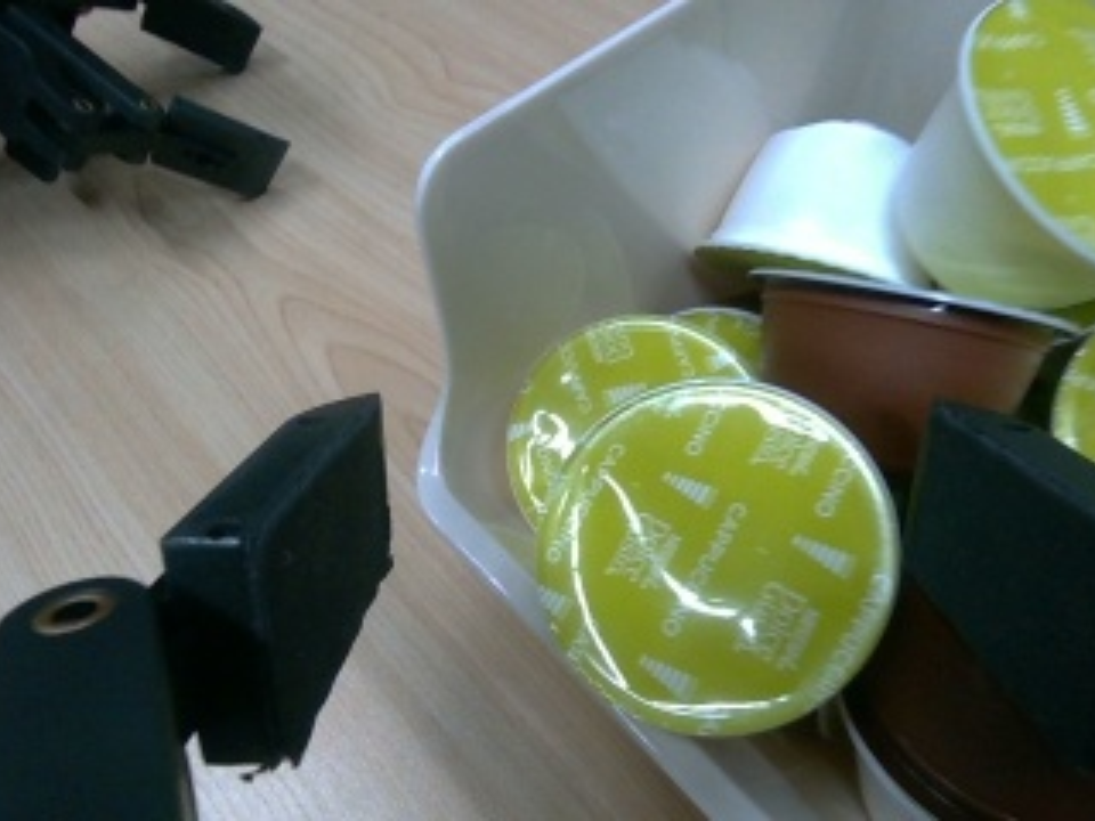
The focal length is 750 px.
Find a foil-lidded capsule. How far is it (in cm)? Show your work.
Position in the image: (713, 559)
Opposite edges: (648, 724), (792, 399)
Size in the image = sqrt((792 - 648)**2 + (724 - 399)**2) = 355 px
Physical size ~ 5.2 cm
Depth = focal length * physical size / size in the image = 750 * 5.2 / 355 = 11.0 cm
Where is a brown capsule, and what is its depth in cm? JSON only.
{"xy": [891, 364], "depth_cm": 11.8}
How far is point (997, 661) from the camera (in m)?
0.078
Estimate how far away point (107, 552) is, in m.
0.197
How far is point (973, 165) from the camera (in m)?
0.110
